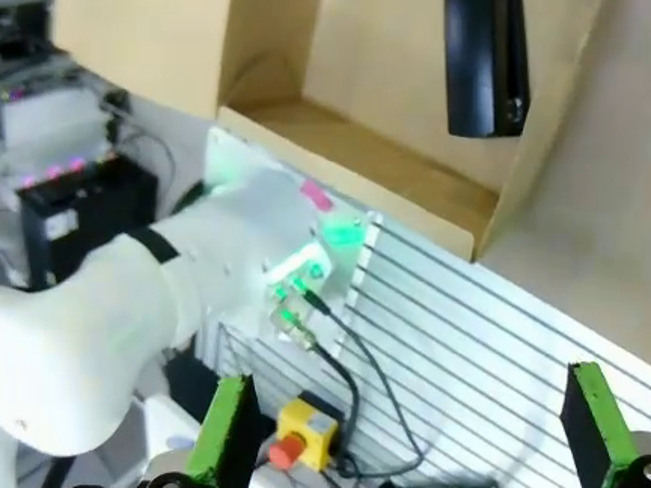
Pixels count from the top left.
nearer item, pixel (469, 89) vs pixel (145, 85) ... Pixel (469, 89).
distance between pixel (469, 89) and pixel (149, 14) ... 8.3 inches.
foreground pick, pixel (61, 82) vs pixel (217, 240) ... Pixel (217, 240).
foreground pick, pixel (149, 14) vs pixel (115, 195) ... Pixel (149, 14).
